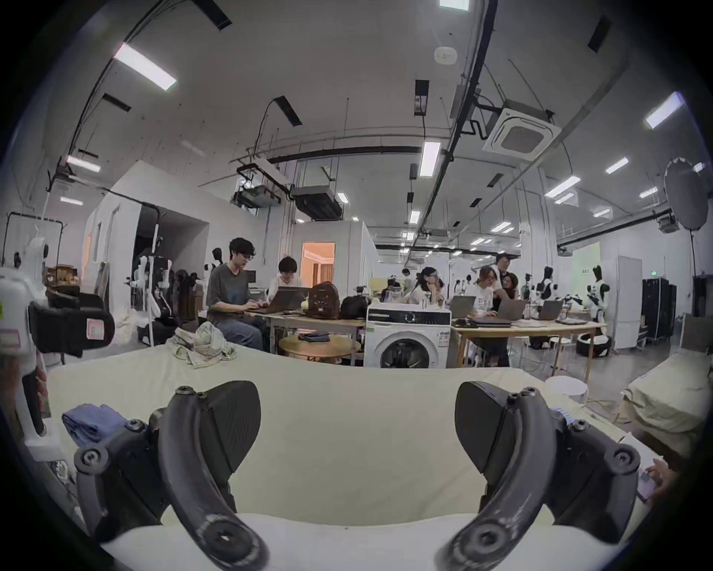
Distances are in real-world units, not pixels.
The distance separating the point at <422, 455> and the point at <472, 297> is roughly 66.6 inches.
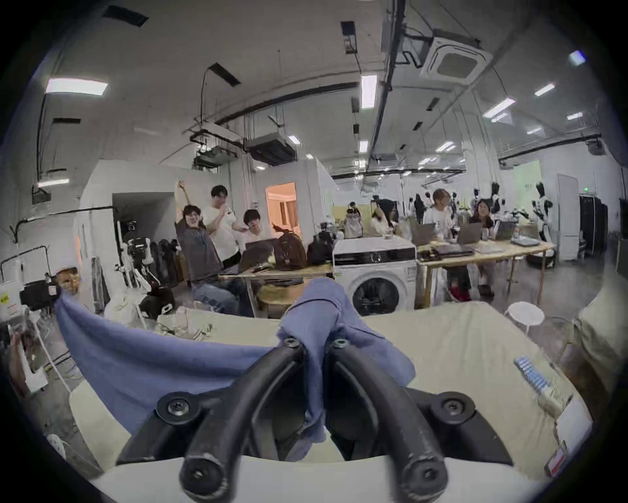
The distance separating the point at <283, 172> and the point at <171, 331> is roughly 241.6 inches.
